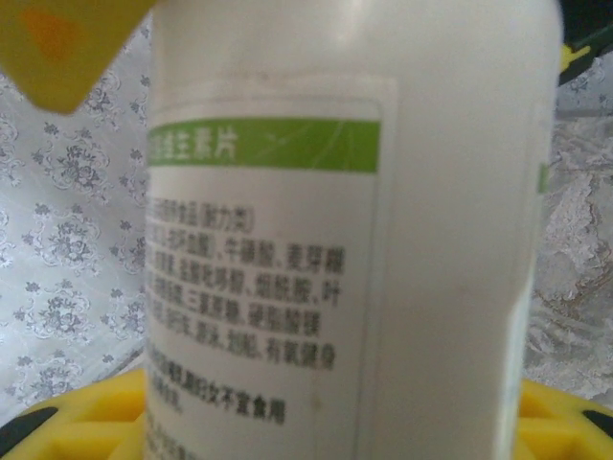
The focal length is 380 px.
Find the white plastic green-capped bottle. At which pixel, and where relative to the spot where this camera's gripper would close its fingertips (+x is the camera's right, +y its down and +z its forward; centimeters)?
(354, 230), offset (0.3, -3.5, -5.4)

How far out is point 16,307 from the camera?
408 mm

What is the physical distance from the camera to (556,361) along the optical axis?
0.278m

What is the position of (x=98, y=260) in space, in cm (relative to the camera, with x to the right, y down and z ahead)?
(-25.6, 3.6, 44.9)

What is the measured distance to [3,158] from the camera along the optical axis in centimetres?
37.9

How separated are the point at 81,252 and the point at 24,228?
6.1 centimetres

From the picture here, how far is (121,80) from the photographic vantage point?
0.430 meters

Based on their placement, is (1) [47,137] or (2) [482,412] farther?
(1) [47,137]

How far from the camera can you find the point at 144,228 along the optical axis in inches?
18.67

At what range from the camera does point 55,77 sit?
36 millimetres

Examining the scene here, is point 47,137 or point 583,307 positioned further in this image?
point 47,137

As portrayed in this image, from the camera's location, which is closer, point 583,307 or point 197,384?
point 197,384

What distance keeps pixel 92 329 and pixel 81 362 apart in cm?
4.3

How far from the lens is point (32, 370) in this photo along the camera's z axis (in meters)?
0.427

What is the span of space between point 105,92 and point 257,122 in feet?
1.539

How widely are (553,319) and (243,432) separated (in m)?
0.338

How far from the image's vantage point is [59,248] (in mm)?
423

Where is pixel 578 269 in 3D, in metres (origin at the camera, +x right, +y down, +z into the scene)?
(0.239, 0.035, 0.334)
